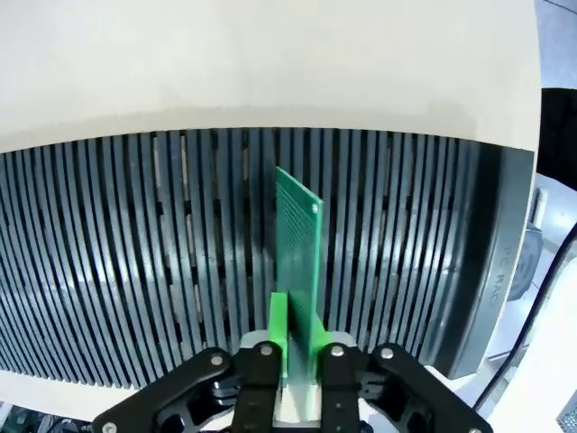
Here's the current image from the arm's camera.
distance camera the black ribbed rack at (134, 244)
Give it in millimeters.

In this image, the depth of the black ribbed rack at (134, 244) is roughly 172 mm.

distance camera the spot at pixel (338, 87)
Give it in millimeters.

In this image, the depth of the spot at pixel (338, 87) is roughly 177 mm.

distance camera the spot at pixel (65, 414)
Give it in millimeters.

In this image, the depth of the spot at pixel (65, 414) is roughly 229 mm.

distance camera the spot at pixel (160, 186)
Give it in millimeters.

In this image, the depth of the spot at pixel (160, 186) is roughly 162 mm.

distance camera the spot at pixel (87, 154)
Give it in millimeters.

In this image, the depth of the spot at pixel (87, 154) is roughly 152 mm.

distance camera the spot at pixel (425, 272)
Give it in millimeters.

In this image, the depth of the spot at pixel (425, 272) is roughly 202 mm.

